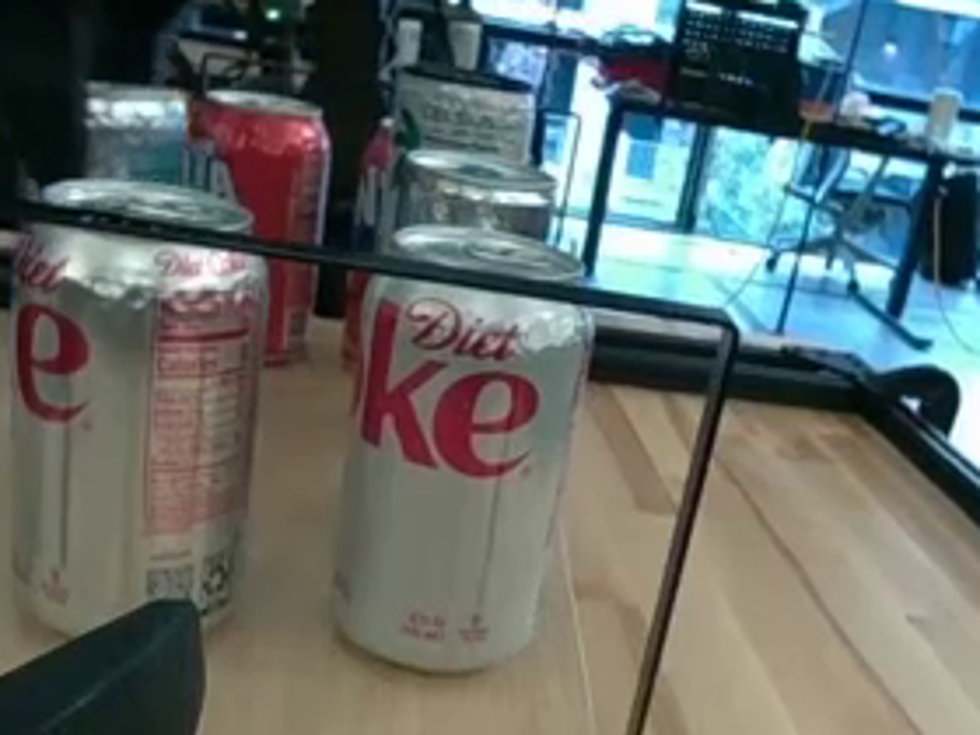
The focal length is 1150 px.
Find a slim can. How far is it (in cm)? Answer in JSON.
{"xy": [141, 309], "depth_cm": 28.2}
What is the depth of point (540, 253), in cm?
34.0
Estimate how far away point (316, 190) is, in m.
0.545
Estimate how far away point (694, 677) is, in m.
0.467
